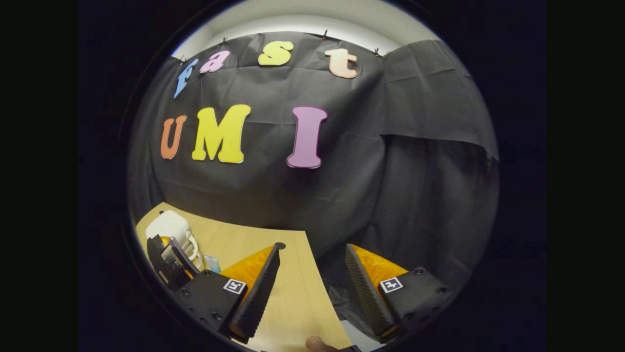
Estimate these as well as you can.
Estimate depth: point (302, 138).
Roughly 0.711 m.

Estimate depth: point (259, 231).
Roughly 0.780 m.

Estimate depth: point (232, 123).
Roughly 0.634 m.

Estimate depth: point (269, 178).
Roughly 0.744 m.

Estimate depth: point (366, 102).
Roughly 0.732 m.

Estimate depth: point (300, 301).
Roughly 0.391 m.

